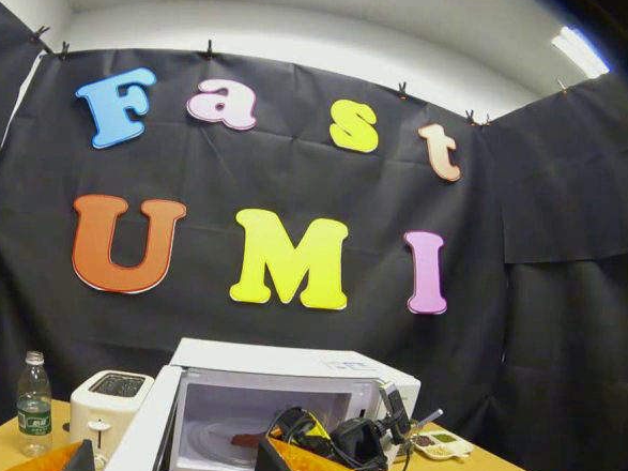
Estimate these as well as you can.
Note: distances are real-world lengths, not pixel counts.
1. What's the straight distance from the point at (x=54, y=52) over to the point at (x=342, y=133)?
~43 inches
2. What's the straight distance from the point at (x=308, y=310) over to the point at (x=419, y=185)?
~25 inches
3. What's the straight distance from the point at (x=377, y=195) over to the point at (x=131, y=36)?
~44 inches
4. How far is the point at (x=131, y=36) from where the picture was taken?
~39 inches
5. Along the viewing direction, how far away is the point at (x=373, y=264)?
~40 inches
